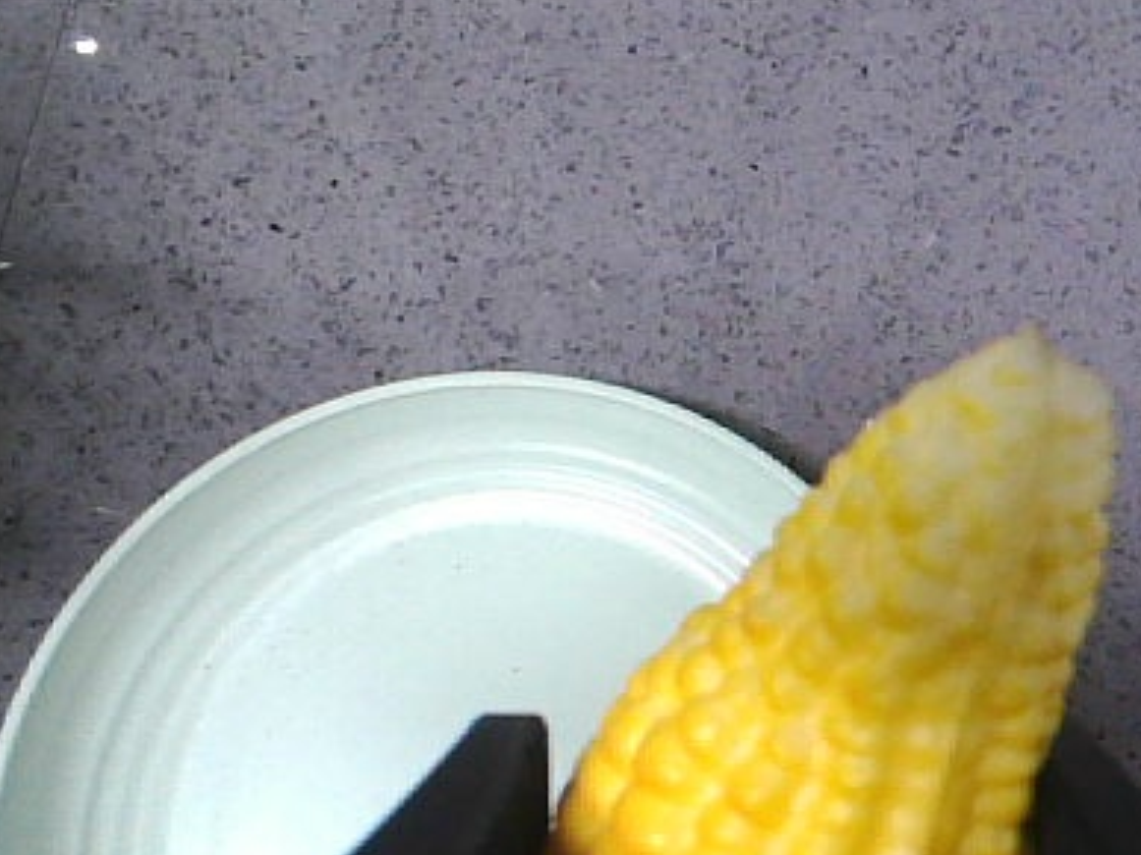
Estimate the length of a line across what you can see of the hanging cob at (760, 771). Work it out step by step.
True size ≈ 3.1 cm
Opposite edges: (597, 739), (1028, 824)
Size in pixels = √((1028 − 597)² + (824 − 739)²) = 439 px
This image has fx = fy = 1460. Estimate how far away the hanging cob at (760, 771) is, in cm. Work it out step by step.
Distance from the camera = focal length × true size ÷ size in pixels = 1460 × 3.1 ÷ 439 = 10.3 cm
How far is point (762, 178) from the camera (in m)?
0.373
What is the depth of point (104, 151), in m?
0.355
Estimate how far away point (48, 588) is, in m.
0.329
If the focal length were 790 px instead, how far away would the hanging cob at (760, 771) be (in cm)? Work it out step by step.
Distance from the camera = focal length × true size ÷ size in pixels = 790 × 3.1 ÷ 439 = 5.6 cm
